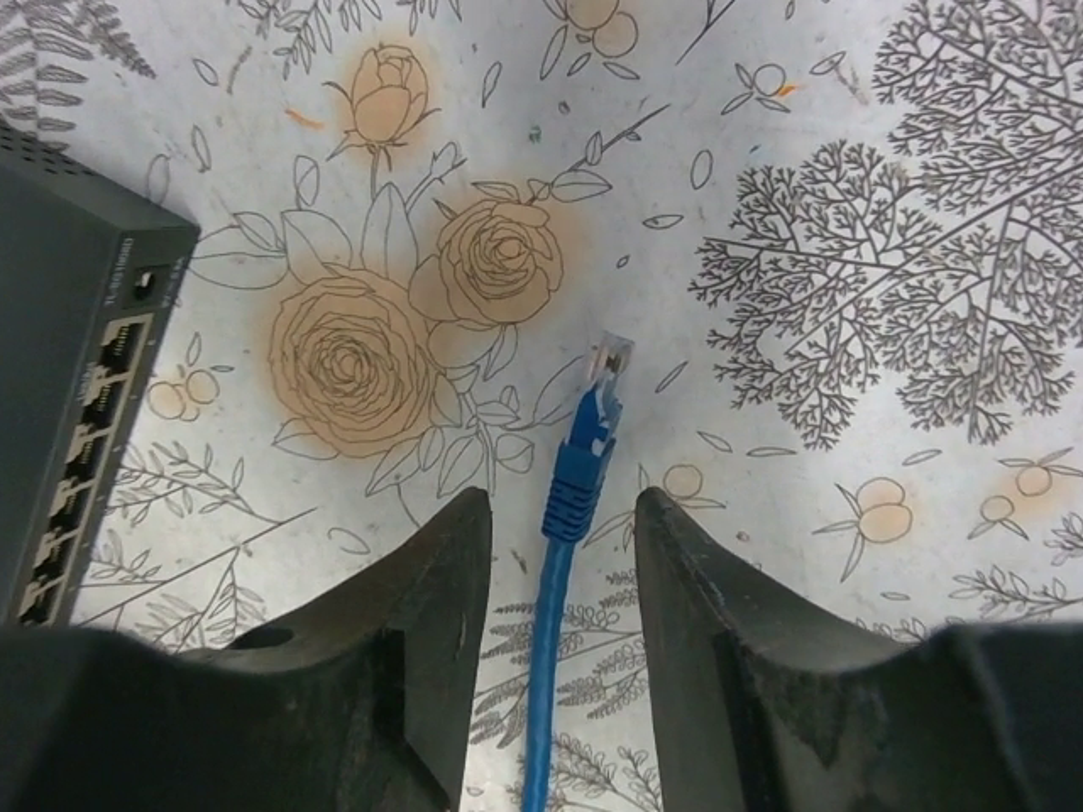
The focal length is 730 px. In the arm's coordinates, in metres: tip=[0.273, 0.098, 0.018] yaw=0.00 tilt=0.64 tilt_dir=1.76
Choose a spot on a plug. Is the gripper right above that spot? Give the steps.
Plug: pixel (606, 376)
Where the gripper would land: (561, 503)
Offset right in the picture ≈ 0.009 m
Offset up in the picture ≈ 0.025 m
Picture right, in the arm's axes = (cos(yaw), sin(yaw)) = (cos(0.00), sin(0.00)) = (1.000, 0.000)
Picture up, in the arm's axes = (-sin(yaw), cos(yaw)) = (0.000, 1.000)
Move = offset right × picture right + offset up × picture up = 0.009 × (1.000, 0.000) + 0.025 × (0.000, 1.000) = (0.009, 0.025) m
Goal = tip + move = (0.273, 0.098) + (0.009, 0.025) = (0.282, 0.123) m
Length of the move = √(0.009² + 0.025²) = 0.027 m
Lined up (within 0.02 m)? 0.027 ≥ 0.02, so no
